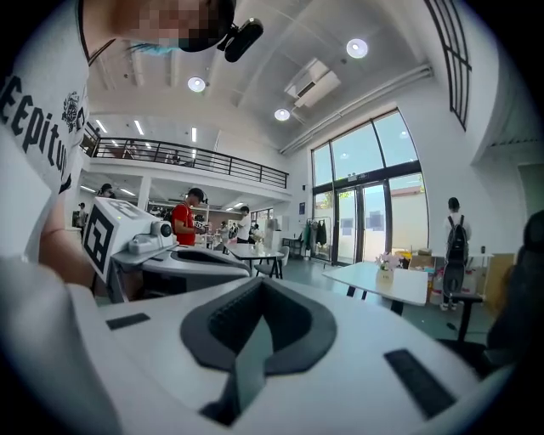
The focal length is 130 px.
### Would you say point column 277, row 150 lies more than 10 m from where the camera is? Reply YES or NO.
NO.

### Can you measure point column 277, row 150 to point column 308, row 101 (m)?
2.38 m.

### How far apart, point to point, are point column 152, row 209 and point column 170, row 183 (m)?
1.03 m.

